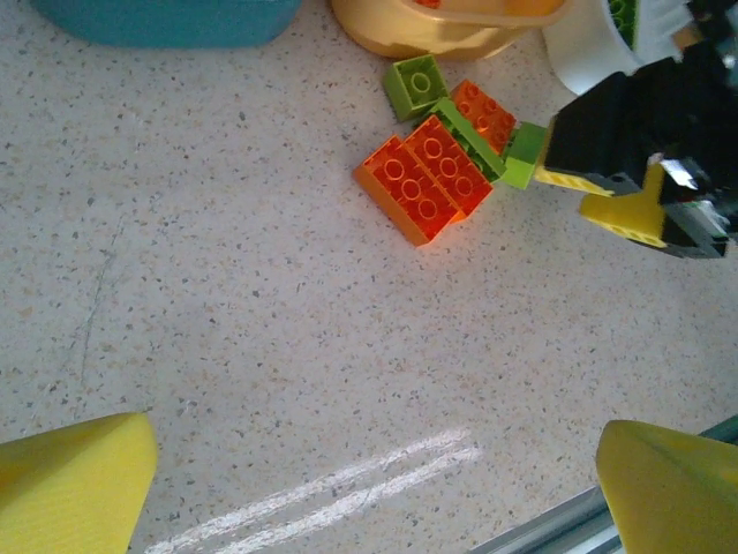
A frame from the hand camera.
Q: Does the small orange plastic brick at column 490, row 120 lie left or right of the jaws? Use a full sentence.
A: The lateral correction needed for the small orange plastic brick at column 490, row 120 is to the right.
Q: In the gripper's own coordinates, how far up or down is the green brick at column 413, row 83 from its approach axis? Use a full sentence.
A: For the arm to point straight at the green brick at column 413, row 83, its up/down shift in the gripper's own frame is 5.3 centimeters up.
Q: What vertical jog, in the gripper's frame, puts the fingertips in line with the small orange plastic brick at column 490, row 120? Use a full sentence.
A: The gripper's vertical error to the small orange plastic brick at column 490, row 120, expressed in its own frame, is 2.9 centimeters up.
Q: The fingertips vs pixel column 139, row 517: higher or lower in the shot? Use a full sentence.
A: In the shot, the fingertips appear higher than pixel column 139, row 517.
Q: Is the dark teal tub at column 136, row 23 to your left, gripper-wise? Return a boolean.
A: True
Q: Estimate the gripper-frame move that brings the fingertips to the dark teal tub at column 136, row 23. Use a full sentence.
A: The fingertips will meet the dark teal tub at column 136, row 23 after a gripper-frame move of 11.6 centimeters left, 8.4 centimeters up and 17.5 centimeters forward.
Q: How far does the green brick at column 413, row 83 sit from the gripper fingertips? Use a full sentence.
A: The green brick at column 413, row 83 sits 25.0 centimeters from the gripper's fingertips.
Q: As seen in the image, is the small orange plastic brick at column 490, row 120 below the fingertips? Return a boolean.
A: False.
